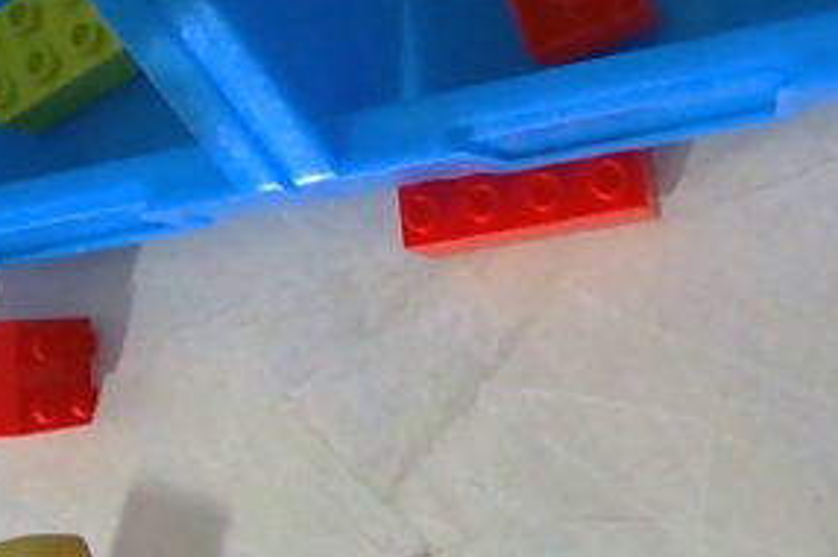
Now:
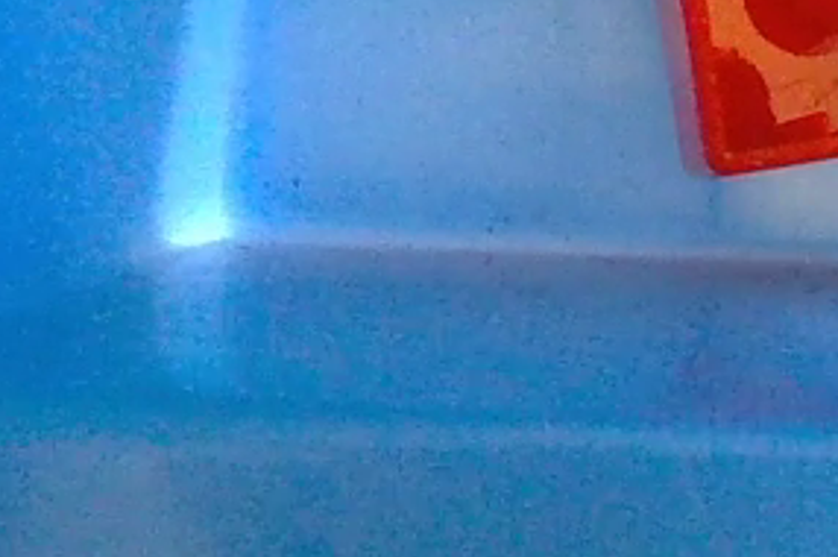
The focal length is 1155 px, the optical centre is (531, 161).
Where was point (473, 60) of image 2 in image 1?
[589, 266]
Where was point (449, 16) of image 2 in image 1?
[578, 251]
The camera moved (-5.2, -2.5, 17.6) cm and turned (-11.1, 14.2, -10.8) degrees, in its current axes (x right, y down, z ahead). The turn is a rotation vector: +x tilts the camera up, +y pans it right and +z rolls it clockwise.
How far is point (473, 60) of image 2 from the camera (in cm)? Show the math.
Same point in image 1: (589, 266)
Lens distortion: small
With the camera's turn undone = (589, 266) rotated by (11.1, -14.2, 10.8) degrees = (301, 23)
Disparity in x = 301 − 473 = -172 px
Pixels from centre = 301 − 531 = -230 px
Depth = (focal length × move right − pixels from centre × move ahead) ÷ disparity = (1155 × (-5.2) − (-230) × 17.6) ÷ (-172) = (-6006 − (-4048)) ÷ (-172) = -1958 ÷ (-172) = 11.4 cm
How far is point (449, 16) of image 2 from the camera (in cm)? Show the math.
Same point in image 1: (578, 251)
Lens distortion: small
With the camera's turn undone = (578, 251) rotated by (11.1, -14.2, 10.8) degrees = (292, 6)
Disparity in x = 292 − 449 = -157 px
Pixels from centre = 292 − 531 = -239 px
Depth = (focal length × move right − pixels from centre × move ahead) ÷ disparity = (1155 × (-5.2) − (-239) × 17.6) ÷ (-157) = (-6006 − (-4206.4)) ÷ (-157) = -1799.6 ÷ (-157) = 11.5 cm
